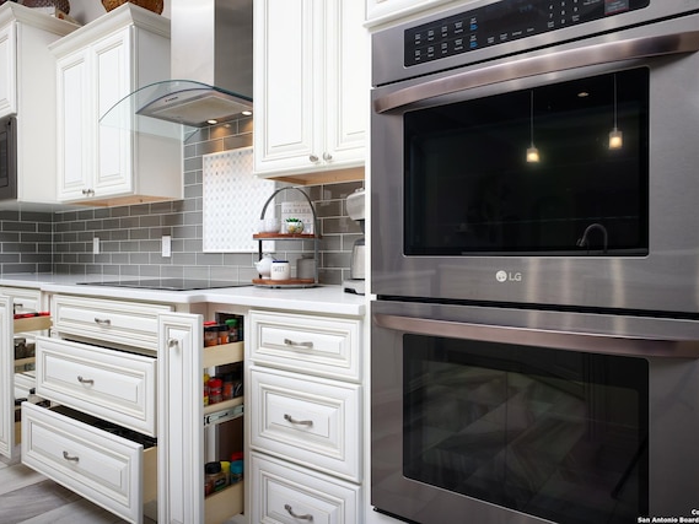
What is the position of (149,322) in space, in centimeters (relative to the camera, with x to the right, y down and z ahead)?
(-73, 22, 180)

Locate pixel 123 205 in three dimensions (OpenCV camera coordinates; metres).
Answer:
(-1.44, -0.36, 3.13)

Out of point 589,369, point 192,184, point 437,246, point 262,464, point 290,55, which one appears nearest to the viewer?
point 589,369

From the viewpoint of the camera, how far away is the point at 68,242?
11.9ft

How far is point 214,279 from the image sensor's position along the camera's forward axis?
260cm

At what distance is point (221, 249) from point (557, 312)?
193 centimetres

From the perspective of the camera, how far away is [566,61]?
3.09ft

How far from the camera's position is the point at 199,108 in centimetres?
229

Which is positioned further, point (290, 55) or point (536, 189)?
point (290, 55)

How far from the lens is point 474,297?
108 cm

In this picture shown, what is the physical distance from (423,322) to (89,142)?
8.14ft

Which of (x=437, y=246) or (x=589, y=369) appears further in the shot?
(x=437, y=246)

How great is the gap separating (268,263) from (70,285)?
36.3 inches

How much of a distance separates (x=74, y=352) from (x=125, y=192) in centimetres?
103

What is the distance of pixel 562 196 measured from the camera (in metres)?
0.98

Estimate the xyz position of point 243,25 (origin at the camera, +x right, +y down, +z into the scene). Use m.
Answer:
(-0.48, -1.07, 2.22)

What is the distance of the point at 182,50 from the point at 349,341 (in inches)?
64.9

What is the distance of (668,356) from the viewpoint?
0.86m

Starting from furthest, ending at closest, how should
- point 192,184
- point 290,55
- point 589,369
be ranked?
point 192,184
point 290,55
point 589,369

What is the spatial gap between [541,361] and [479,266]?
23cm

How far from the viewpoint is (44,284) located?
2387mm

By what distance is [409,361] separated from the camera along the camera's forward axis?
47.2 inches
